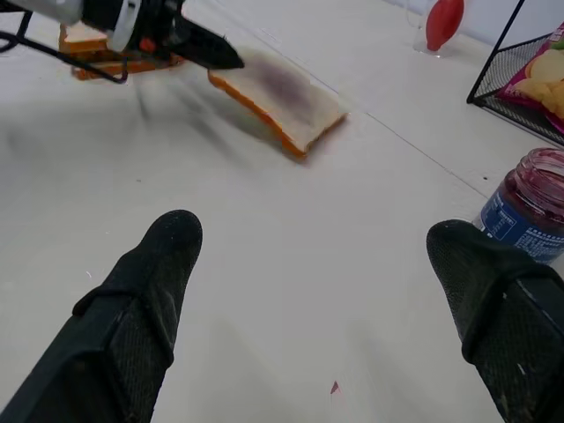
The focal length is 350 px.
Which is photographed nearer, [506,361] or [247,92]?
[506,361]

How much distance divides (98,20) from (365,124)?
0.881 feet

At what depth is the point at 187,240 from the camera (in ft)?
0.302

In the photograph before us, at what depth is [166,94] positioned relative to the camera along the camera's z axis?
1.249 feet

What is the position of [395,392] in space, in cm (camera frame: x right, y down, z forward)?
(6.4, 9.8, 18.6)

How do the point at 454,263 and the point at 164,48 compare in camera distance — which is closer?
the point at 454,263

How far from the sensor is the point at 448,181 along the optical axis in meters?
0.326

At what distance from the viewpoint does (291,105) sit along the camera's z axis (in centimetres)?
36.8

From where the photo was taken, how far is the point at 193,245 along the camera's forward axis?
3.77 inches

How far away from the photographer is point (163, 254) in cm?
7.9

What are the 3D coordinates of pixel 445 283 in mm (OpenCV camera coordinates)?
(46, 20, 95)

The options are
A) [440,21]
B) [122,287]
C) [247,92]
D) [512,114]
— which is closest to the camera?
[122,287]

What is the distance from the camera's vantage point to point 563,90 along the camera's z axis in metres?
0.377

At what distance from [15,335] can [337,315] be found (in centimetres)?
18.5

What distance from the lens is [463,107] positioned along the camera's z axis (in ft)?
1.436

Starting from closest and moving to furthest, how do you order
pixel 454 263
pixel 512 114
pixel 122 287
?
1. pixel 122 287
2. pixel 454 263
3. pixel 512 114

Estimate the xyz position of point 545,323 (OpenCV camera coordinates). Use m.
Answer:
(0.046, 0.019, 0.059)

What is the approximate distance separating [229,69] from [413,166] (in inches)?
8.12

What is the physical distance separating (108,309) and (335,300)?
0.179 meters

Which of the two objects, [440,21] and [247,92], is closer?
[247,92]

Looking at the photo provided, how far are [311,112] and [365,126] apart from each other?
0.062m

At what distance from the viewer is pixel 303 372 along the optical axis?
189 millimetres

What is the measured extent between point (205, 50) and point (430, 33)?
0.399 meters
